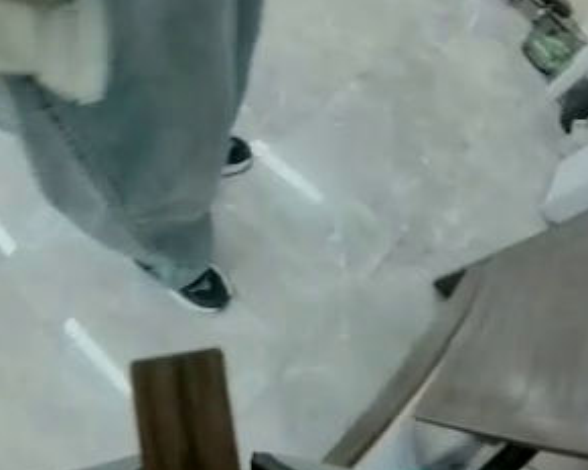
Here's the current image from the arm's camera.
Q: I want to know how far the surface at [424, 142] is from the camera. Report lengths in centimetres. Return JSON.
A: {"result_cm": 95.4}
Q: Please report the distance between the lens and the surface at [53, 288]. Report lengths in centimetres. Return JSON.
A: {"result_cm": 61.3}
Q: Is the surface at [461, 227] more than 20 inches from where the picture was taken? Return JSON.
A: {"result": true}
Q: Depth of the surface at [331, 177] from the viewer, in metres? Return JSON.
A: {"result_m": 0.843}
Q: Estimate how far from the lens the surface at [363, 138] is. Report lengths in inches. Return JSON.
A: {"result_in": 35.8}
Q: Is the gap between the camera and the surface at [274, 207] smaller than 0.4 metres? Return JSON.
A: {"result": false}
